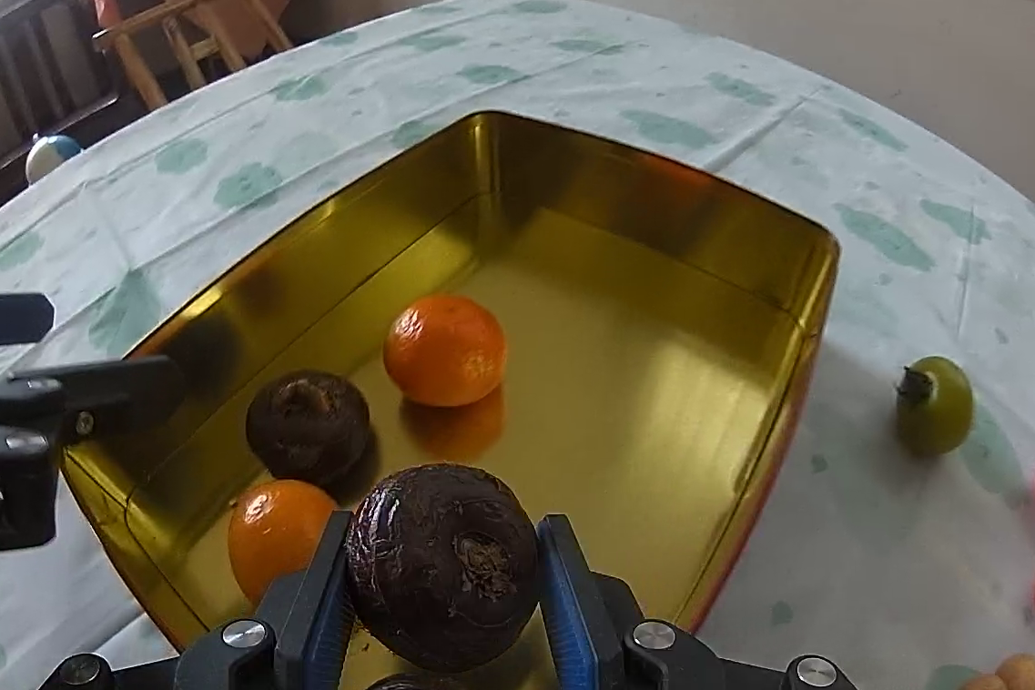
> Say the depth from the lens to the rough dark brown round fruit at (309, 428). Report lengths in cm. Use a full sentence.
The rough dark brown round fruit at (309, 428) has a depth from the camera of 16.8 cm.
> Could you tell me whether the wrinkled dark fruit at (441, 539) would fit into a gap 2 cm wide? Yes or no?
no
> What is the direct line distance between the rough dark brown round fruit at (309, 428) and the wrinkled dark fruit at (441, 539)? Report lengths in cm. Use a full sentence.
Measured point to point, the rough dark brown round fruit at (309, 428) and the wrinkled dark fruit at (441, 539) are 8.2 cm apart.
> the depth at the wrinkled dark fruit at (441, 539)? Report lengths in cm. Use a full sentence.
Relative to the camera, the wrinkled dark fruit at (441, 539) sits at a depth of 9.9 cm.
